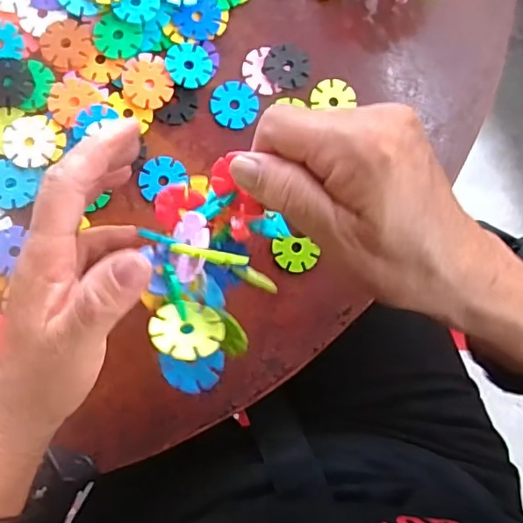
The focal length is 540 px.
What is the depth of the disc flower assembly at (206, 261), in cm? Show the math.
Edges: (229, 156), (172, 387)
Real size ≈ 12.0 cm
Apparent size = √((229 - 172)² + (387 - 156)²) = 238 px
Depth = focal length × real size / apparent size = 540 × 12.0 / 238 = 27.2 cm
